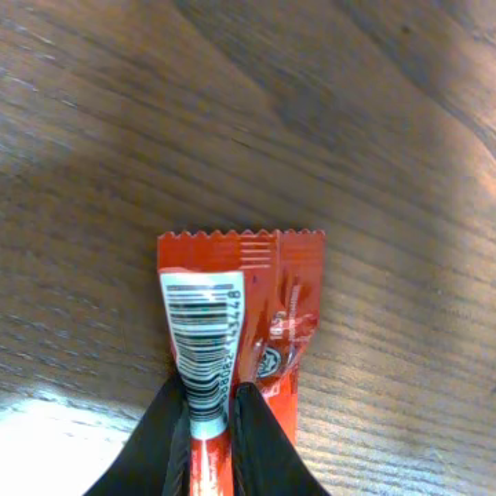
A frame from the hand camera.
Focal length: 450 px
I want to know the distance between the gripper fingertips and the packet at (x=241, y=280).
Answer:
Roughly 3.1 cm.
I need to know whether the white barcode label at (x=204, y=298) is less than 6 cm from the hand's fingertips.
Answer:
yes
